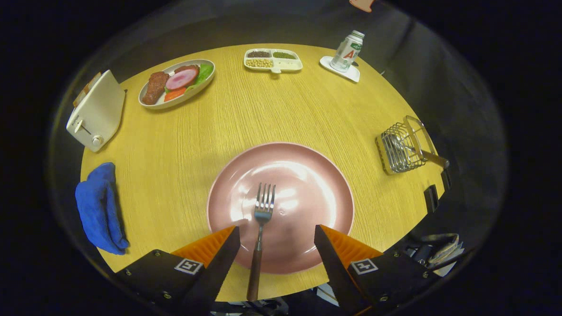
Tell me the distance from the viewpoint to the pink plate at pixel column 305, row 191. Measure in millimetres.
215 mm or so.

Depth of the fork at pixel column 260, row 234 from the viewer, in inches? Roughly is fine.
Estimated at 7 in.

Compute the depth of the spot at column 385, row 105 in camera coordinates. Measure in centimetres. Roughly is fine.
Roughly 38 cm.

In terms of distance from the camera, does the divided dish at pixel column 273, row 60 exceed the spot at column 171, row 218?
Yep

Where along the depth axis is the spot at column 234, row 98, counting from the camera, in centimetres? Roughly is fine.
Close to 28 cm.

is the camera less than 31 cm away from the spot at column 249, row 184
Yep

